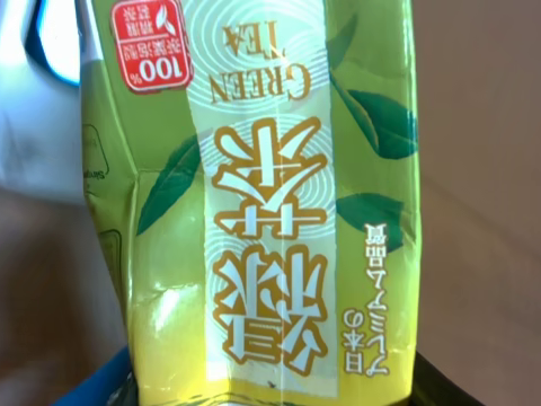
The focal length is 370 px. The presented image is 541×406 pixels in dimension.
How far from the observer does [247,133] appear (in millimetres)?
68

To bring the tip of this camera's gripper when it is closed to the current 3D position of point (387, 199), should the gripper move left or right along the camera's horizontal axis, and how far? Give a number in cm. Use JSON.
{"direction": "right", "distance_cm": 2.1}

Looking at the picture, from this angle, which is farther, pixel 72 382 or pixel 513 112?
pixel 513 112

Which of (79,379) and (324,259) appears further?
(79,379)

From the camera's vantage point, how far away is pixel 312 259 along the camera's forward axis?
2.61 inches

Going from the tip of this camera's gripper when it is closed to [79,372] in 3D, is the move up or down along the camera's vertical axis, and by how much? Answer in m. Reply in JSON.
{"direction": "down", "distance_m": 0.043}

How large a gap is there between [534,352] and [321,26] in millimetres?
530

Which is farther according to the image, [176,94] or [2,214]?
[2,214]

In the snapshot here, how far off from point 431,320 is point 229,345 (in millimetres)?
320

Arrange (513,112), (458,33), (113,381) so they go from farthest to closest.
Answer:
(513,112)
(458,33)
(113,381)

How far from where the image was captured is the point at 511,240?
507mm

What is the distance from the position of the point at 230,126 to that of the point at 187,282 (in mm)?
30

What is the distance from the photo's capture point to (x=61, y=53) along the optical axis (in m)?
0.14

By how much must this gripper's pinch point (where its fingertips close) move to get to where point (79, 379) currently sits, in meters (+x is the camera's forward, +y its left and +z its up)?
(0.069, 0.086, -0.045)

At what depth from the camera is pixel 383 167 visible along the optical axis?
0.06 m

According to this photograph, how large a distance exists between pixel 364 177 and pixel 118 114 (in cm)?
4.8

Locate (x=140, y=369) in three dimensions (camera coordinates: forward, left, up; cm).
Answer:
(6.3, 2.3, -2.9)

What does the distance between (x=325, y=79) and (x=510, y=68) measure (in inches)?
12.14

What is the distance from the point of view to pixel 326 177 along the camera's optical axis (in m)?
0.07

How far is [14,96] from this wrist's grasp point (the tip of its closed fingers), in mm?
124

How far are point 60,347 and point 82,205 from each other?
6.9 cm

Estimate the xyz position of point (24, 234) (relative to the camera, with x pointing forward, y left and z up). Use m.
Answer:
(0.169, 0.115, -0.014)

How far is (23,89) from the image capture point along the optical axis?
132 millimetres

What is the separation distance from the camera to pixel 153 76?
0.07m

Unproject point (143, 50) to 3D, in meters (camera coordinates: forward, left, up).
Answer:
(0.068, 0.024, 0.029)

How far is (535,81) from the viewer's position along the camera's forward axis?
305 millimetres

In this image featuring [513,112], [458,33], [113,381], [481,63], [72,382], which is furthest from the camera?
[513,112]
